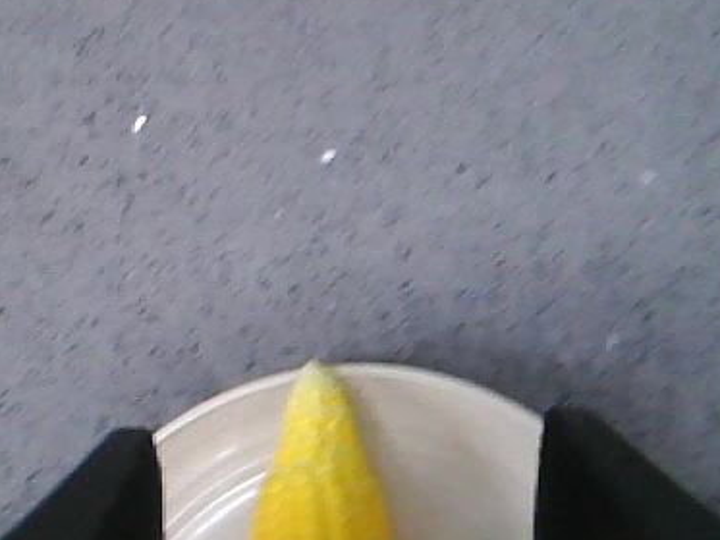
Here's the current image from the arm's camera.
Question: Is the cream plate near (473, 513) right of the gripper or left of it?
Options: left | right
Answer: right

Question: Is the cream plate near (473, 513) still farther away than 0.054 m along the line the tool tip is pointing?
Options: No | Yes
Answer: Yes

